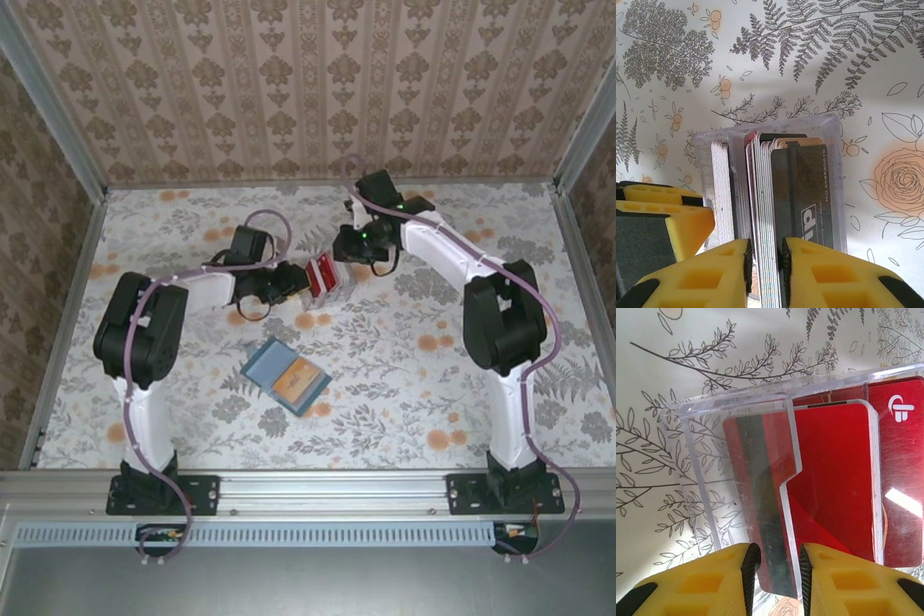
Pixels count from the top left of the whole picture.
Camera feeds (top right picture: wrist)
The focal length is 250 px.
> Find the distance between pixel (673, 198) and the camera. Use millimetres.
185mm
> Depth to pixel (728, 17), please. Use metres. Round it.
0.20m
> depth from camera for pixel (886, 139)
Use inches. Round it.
6in
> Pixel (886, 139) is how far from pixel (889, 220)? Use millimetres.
53mm
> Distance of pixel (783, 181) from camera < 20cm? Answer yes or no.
Yes
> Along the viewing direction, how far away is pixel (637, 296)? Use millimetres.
55mm
